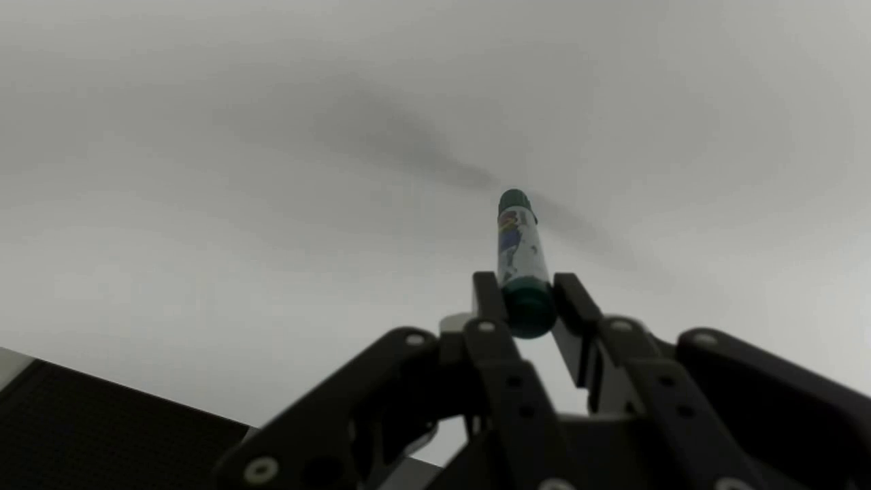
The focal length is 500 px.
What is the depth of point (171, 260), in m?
0.35
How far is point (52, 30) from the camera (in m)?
0.27
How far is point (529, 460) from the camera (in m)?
0.07
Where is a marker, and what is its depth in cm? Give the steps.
Location: (521, 271)
Edge pixels: (497, 268), (543, 259)
Span in pixels = sqrt((543 - 497)**2 + (268 - 259)**2) = 47 px
Physical span ~ 1.7 cm
Depth = focal length * physical span / span in pixels = 500 * 1.7 / 47 = 18.1 cm
